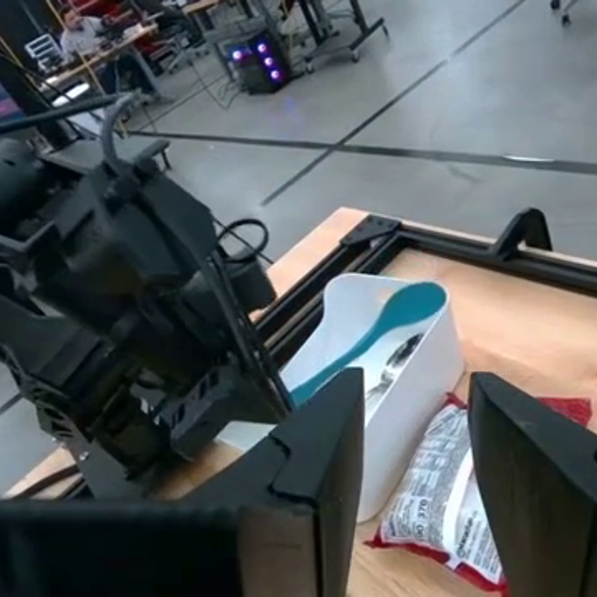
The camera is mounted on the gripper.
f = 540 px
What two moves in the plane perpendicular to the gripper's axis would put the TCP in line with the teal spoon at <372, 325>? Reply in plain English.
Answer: Go 0.8 cm left and 15.4 cm down.
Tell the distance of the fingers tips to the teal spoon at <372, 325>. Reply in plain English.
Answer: About 42.5 cm straight-line.
